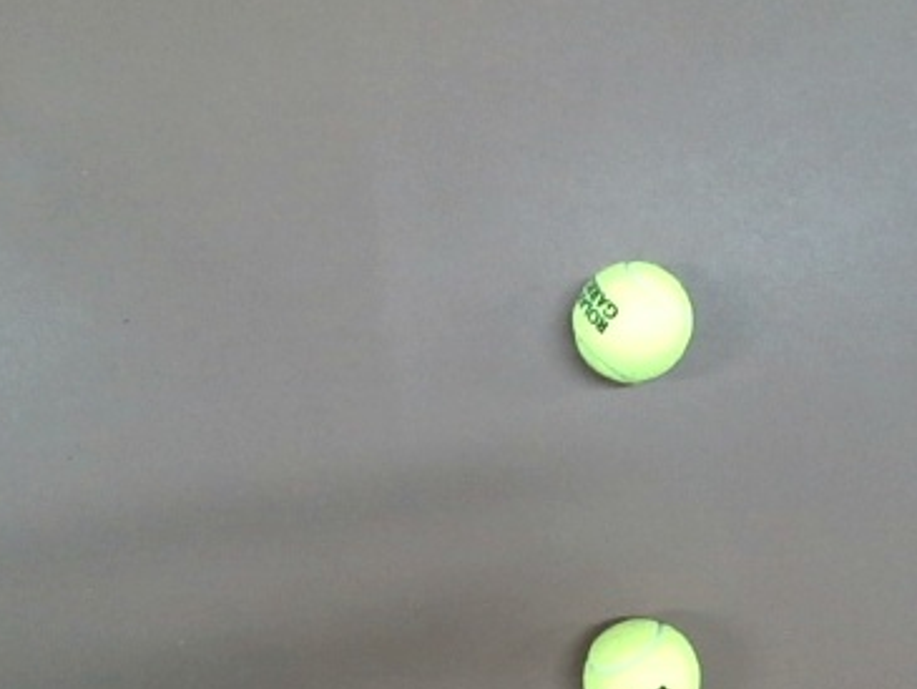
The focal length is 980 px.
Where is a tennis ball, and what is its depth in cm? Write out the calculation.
Pixel: (631, 310)
Opposite edges: (590, 364), (675, 279)
Size in the image = sqrt((675 - 590)^2 + (364 - 279)^2) = 120 px
Actual size: about 6.6 cm
Distance from the camera = focal length * actual size / size in the image = 980 * 6.6 / 120 = 53.9 cm
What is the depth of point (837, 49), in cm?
56.0
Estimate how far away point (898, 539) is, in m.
0.599
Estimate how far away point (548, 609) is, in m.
0.607
